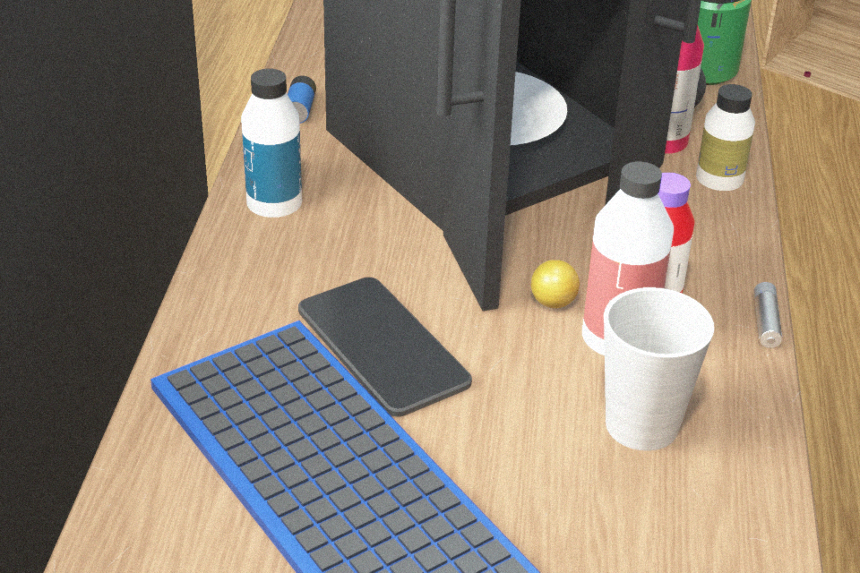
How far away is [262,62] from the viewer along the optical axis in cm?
279.2

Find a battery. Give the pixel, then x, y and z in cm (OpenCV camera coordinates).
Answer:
(302,95), at (-12.4, -18.6, 138.7)

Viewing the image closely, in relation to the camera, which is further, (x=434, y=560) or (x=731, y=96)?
(x=731, y=96)

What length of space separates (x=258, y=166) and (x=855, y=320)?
126.8cm

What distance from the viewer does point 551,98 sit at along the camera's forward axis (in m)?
1.384

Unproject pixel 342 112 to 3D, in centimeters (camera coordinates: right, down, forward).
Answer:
(-8.2, -16.4, 134.3)

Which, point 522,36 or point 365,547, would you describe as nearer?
point 365,547

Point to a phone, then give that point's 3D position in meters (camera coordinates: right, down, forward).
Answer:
(384, 346), at (-0.036, 0.047, 1.117)

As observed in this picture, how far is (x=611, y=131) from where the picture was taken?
1368mm

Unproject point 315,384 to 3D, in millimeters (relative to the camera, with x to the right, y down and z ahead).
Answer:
(-86, 74, 1067)

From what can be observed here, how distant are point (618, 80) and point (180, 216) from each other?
757 millimetres

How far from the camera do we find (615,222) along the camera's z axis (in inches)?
41.84

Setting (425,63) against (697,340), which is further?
(425,63)

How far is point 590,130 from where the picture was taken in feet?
4.488

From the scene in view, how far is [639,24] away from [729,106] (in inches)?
6.42

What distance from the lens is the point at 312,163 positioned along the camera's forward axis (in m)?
1.337

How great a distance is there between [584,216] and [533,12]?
25.4 cm

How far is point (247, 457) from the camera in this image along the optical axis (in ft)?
3.297

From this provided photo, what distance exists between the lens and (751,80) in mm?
1485
